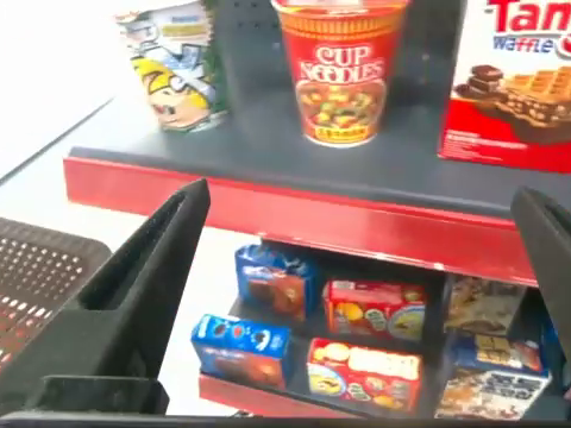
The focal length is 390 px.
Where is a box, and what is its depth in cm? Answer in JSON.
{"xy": [359, 373], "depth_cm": 51.5}
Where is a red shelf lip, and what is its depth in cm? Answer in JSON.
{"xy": [452, 241], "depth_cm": 26.0}
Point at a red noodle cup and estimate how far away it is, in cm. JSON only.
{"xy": [342, 31], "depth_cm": 24.2}
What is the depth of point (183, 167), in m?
0.295
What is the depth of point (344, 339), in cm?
62.4
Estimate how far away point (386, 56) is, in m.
0.267
